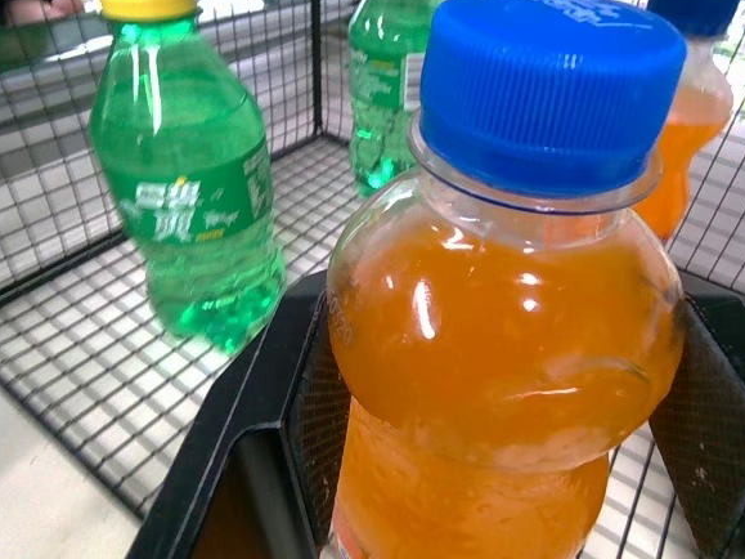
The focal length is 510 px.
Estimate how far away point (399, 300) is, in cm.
6.8
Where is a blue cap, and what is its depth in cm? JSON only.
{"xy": [508, 56], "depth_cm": 5.3}
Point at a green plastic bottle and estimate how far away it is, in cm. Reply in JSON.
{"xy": [394, 12], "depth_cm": 27.8}
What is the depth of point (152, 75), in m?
0.175
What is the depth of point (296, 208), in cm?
33.9
